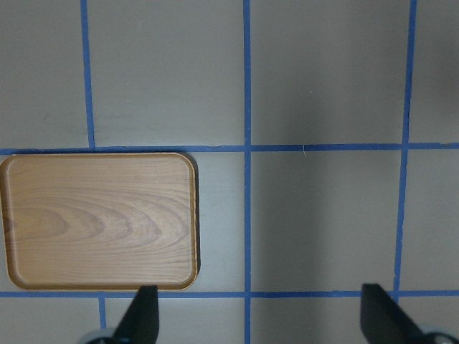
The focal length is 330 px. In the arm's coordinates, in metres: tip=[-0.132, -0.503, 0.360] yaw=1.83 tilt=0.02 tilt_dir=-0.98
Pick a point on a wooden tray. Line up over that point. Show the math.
Wooden tray: at (95, 221)
Where the gripper would land: (244, 183)
Offset right in the image ≈ -0.242 m
Offset up in the image ≈ -0.061 m
Image right, in the arm's axes = (cos(yaw), sin(yaw)) = (cos(1.83), sin(1.83)) = (-0.256, 0.967)
Image up, in the arm's axes = (-sin(yaw), cos(yaw)) = (-0.967, -0.256)
Move = offset right × image right + offset up × image up = -0.242 × (-0.256, 0.967) + (-0.061) × (-0.967, -0.256) = (0.121, -0.218) m
Target = tip + move = (-0.132, -0.503) + (0.121, -0.218) = (-0.011, -0.721) m
Distance to move = √(0.121² + (-0.218)²) = 0.249 m
Already lined up (within 0.02 m)? 0.249 ≥ 0.02, so no
